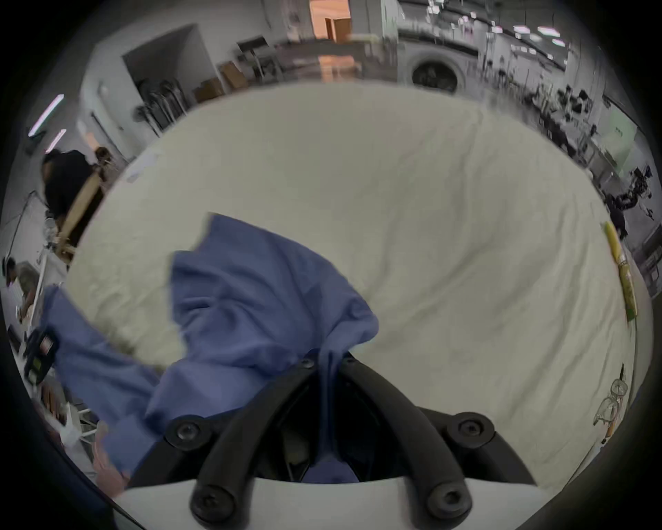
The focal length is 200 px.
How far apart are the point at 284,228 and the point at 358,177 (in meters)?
0.110

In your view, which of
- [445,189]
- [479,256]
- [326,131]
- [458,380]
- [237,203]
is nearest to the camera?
[458,380]

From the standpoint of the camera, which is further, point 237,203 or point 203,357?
point 237,203

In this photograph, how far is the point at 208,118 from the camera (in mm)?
489

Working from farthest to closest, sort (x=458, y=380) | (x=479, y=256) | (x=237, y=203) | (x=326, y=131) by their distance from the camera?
(x=326, y=131)
(x=237, y=203)
(x=479, y=256)
(x=458, y=380)

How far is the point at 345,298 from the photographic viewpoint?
0.630 feet

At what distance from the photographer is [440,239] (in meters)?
0.177

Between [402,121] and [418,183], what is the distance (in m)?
0.188

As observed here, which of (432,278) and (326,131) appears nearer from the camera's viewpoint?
(432,278)

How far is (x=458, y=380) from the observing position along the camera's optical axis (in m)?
0.123

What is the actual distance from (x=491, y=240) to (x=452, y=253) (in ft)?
0.198

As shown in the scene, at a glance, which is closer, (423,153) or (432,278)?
(432,278)

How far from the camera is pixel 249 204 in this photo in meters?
0.229

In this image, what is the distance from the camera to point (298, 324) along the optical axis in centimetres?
19.4

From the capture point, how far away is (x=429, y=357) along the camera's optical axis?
136mm

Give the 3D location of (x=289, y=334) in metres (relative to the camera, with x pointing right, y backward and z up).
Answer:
(-0.043, -0.190, -0.070)

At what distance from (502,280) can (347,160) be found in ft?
0.781

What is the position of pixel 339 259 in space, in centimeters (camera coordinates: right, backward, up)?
(0.8, -18.2, 0.6)

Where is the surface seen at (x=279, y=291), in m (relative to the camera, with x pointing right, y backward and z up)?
(-0.055, -0.205, -0.027)

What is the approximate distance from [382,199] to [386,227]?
3.9 centimetres

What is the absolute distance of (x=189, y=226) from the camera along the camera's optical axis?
23.2cm

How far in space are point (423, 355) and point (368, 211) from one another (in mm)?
149

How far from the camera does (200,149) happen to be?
1.134ft
